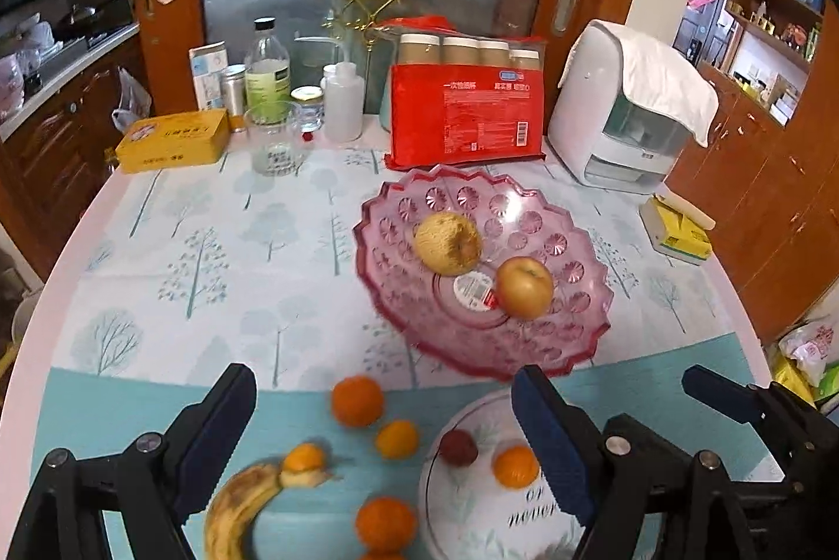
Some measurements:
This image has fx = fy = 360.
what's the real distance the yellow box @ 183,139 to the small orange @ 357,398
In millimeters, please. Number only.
450

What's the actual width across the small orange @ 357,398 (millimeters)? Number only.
42

